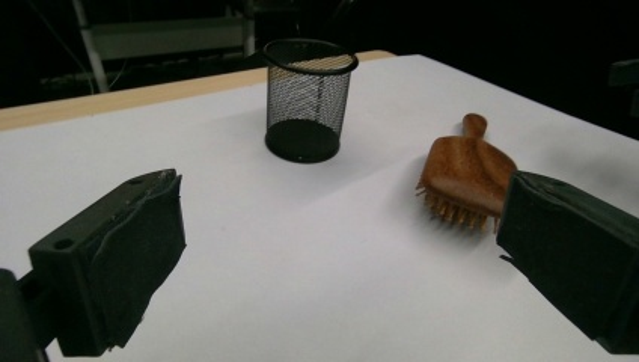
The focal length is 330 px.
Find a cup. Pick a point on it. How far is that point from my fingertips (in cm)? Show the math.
Where the fingertips would meet: pixel (348, 186), depth ~ 11.2 cm
Cup: pixel (306, 97), depth ~ 29.3 cm
Ahead = object depth - fingertip depth = 29.3 - 11.2 = 18.1 cm
Right of the fingertips ~ -2.1 cm
Down from the fingertips ~ -7.7 cm
Distance = sqrt(ahead**2 + right**2 + down**2) = sqrt(18.1**2 + (-2.1)**2 + (-7.7)**2) = 19.8 cm
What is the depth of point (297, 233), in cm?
26.3
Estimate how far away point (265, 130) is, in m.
0.38
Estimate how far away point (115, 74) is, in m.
1.80
